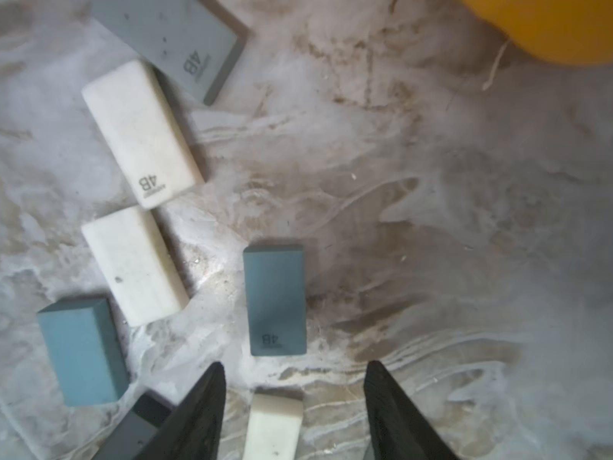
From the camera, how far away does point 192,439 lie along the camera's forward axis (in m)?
0.07

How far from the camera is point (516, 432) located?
0.14 metres

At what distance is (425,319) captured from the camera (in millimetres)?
121

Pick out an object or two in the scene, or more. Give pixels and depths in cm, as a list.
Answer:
- tabletop (491, 239): 11.4 cm
- white eraser (272, 426): 11.8 cm

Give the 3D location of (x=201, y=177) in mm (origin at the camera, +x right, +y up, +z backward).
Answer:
(-41, 19, -99)

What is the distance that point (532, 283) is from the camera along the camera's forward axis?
0.391 ft

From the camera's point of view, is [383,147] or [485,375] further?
[485,375]

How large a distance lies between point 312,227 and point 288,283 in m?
0.02

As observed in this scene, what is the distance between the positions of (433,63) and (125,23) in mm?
109

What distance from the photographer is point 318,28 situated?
94 mm

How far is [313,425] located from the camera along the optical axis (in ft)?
0.43

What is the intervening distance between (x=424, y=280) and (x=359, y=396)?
63 millimetres

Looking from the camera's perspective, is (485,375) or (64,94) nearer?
(64,94)

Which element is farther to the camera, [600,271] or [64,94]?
[600,271]

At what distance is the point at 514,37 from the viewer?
0.312 ft

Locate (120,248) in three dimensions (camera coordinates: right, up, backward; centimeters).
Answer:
(-7.3, -0.7, -9.8)

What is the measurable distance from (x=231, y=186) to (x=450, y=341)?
119mm

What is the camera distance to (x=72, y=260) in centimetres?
10.9
